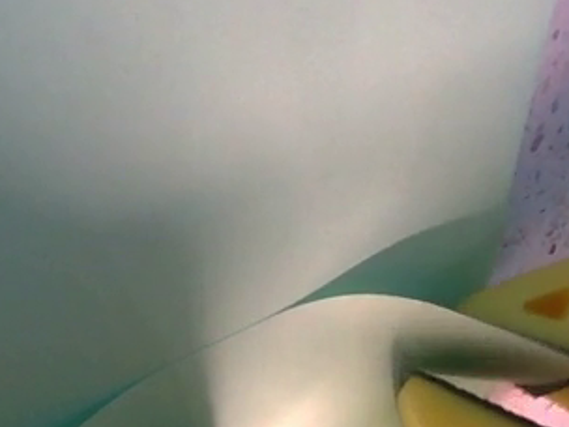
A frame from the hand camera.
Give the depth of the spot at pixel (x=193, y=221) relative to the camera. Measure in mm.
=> 76
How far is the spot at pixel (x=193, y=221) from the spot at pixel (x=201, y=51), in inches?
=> 0.7
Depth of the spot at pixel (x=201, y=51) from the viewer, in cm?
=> 6.8
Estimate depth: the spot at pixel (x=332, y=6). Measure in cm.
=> 7.7
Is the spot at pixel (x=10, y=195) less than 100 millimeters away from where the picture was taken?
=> Yes.
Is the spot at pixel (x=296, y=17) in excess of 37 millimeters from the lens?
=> Yes.
